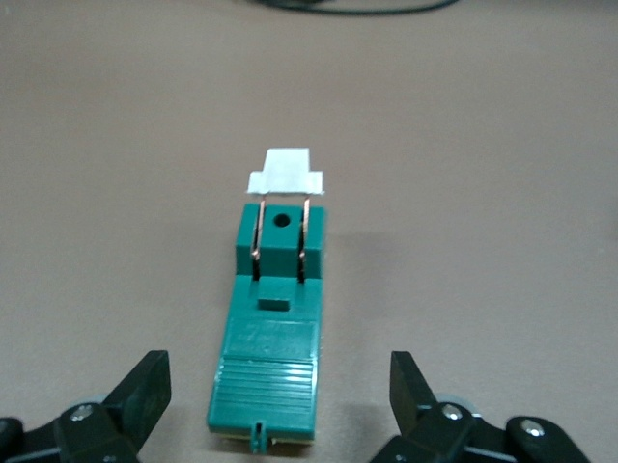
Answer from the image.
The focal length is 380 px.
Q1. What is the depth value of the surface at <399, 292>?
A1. It's 21.1 cm away.

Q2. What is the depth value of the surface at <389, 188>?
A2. It's 26.0 cm away.

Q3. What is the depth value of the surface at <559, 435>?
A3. It's 9.5 cm away.

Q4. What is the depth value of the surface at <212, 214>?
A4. It's 24.7 cm away.

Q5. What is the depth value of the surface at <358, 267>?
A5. It's 22.1 cm away.

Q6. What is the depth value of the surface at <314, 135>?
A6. It's 29.6 cm away.

